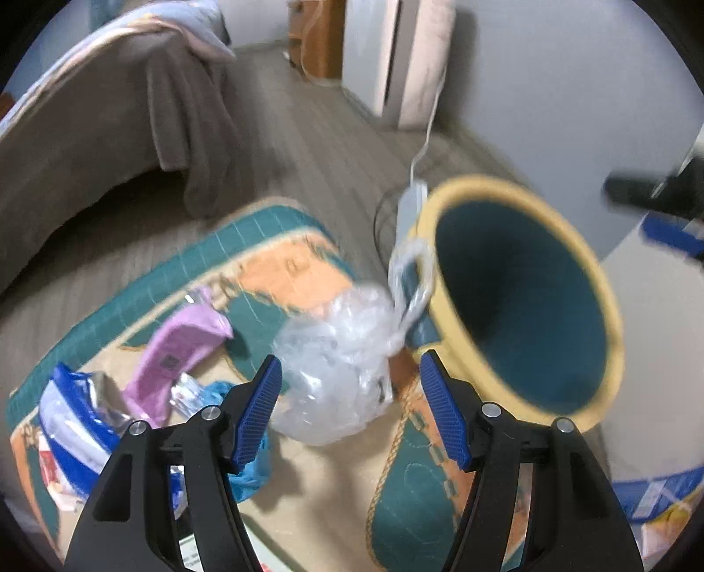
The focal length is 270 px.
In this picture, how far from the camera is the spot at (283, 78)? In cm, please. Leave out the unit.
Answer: 111.9
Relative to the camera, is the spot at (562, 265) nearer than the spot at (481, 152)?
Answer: Yes.
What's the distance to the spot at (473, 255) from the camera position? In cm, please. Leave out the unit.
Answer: 31.7
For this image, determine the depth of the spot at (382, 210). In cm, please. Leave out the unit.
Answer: 59.0
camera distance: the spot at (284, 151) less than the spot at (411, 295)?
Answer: No.
